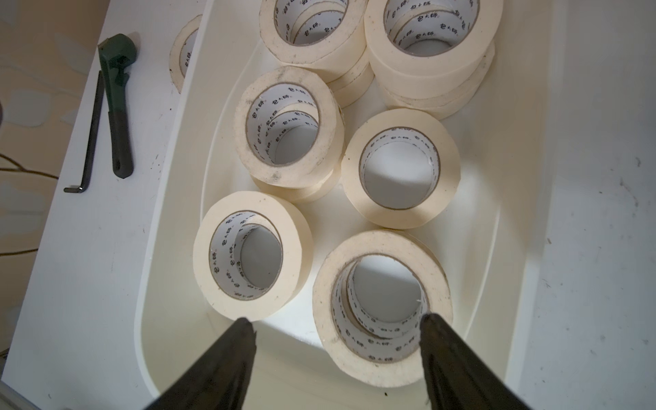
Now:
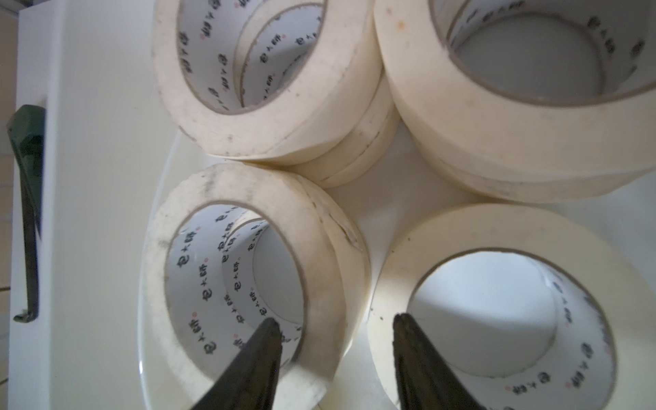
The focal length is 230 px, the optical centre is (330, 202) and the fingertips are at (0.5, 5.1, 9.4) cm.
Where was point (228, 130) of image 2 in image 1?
[294, 52]
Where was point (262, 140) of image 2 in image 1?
[310, 58]
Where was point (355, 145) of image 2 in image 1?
[349, 77]
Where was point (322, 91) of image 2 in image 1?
[339, 41]
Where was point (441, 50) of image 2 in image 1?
[385, 33]
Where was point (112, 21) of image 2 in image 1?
out of view
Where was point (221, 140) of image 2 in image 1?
[290, 56]
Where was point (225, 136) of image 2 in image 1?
[292, 54]
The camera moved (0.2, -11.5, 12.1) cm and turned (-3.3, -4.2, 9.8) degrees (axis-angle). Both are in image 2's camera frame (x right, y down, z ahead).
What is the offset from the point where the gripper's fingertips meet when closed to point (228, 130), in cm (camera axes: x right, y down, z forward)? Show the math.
Match in image 1: (294, 52)
Lens distortion: small, but non-square pixels can throw off triangulation
Depth by eye ≈ 10.2 cm
Right of the camera ≈ -4.5 cm
Down from the camera ≈ -3.0 cm
From the fingertips = (right, down, depth) − fingertips = (-4.5, -3.0, 10.2) − (0.5, 5.1, 9.4) = (-5.0, -8.1, 0.8) cm
Would closing now pinch that exact spot? no
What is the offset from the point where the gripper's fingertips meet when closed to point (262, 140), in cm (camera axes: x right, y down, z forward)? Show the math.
Match in image 1: (310, 58)
Lens distortion: small, but non-square pixels can throw off triangulation
Depth by eye ≈ 9.8 cm
Right of the camera ≈ -2.9 cm
Down from the camera ≈ -2.4 cm
From the fingertips = (right, down, depth) − fingertips = (-2.9, -2.4, 9.8) − (0.5, 5.1, 9.4) = (-3.4, -7.5, 0.4) cm
Would closing now pinch that exact spot? no
